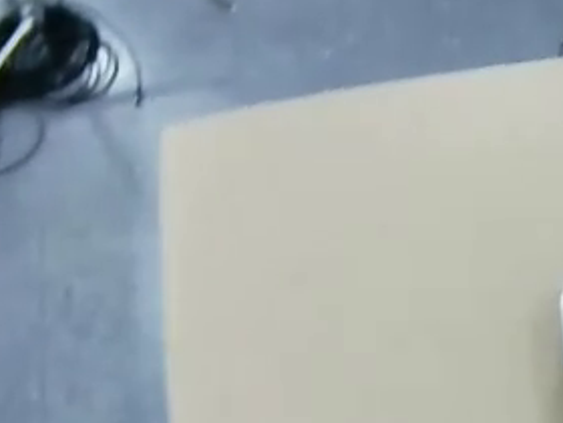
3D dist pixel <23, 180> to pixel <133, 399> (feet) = 2.2
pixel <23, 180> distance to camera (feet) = 5.8
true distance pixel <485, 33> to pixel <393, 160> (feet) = 4.1
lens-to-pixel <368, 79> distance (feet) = 5.3
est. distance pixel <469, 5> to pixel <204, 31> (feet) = 2.1
